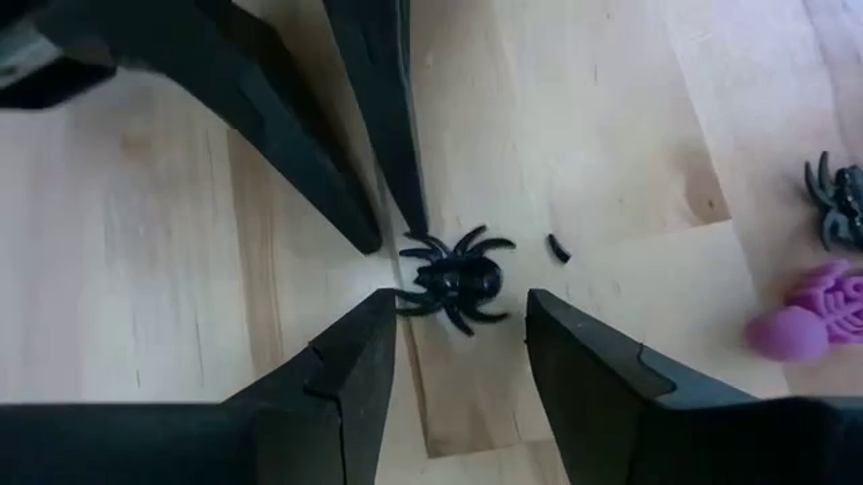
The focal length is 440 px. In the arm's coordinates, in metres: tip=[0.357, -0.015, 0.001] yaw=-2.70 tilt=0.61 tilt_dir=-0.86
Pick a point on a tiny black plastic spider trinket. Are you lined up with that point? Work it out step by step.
Tiny black plastic spider trinket: pixel (838, 194)
Where the gripper would land if it went straight down: (470, 314)
Gap right in the image ≈ 0.088 m
Gap up in the image ≈ 0.028 m
Image right, in the arm's axes = (cos(yaw), sin(yaw)) = (cos(-2.70), sin(-2.70)) = (-0.904, -0.427)
Image up, in the arm's axes = (-sin(yaw), cos(yaw)) = (0.427, -0.904)
Move = gap right × image right + gap up × image up = 0.088 × (-0.904, -0.427) + 0.028 × (0.427, -0.904) = (-0.068, -0.063) m
Target = tip + move = (0.357, -0.015) + (-0.068, -0.063) = (0.289, -0.078) m
Length of the move = √((-0.068)² + (-0.063)²) = 0.093 m
Lined up (within 0.02 m)? 0.093 ≥ 0.02, so no
